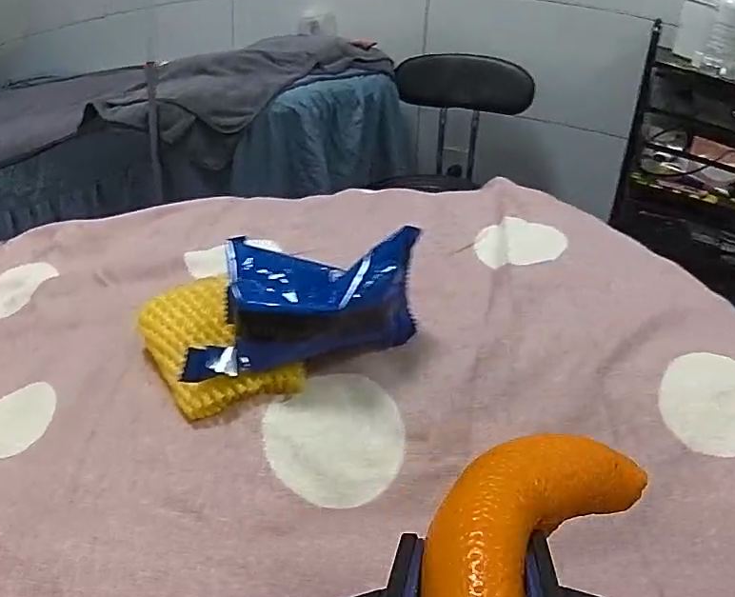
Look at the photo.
Input: Could you figure out which of the point at (466, 409) and the point at (337, 575) is farther away? Return JSON.
Output: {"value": "point at (466, 409)"}
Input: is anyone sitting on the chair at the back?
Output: No, it's empty.
Input: how far between the point at (337, 575) and the blue wrapper at (321, 307)
[centimeters] Return JSON.
Output: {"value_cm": 11.9}
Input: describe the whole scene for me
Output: A gripper at the bottom edge has a curved orange object between its jaws, above a pink cloth with white dots. A shiny blue wrapper lies partly over a yellow textured piece on the cloth. Behind are a surface draped in grey and blue fabric, a black chair and a dark shelf rack against a light wall.
Input: As seen in the photo, which lies farther from the camera: the blue wrapper at (321, 307) or the point at (502, 564)? Return JSON.
Output: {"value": "blue wrapper"}
Input: Which of the two, the point at (73, 65) or the point at (317, 407), is further from the camera? Return JSON.
Output: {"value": "point at (73, 65)"}
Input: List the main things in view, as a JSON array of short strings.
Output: ["curved orange object", "blue wrapper", "yellow textured piece", "pink cloth with white dots", "black chair", "grey fabric", "blue fabric", "dark shelf rack", "gripper jaws"]
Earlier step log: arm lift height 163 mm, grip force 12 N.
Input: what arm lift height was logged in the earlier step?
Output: The logged arm lift height was 163 mm.
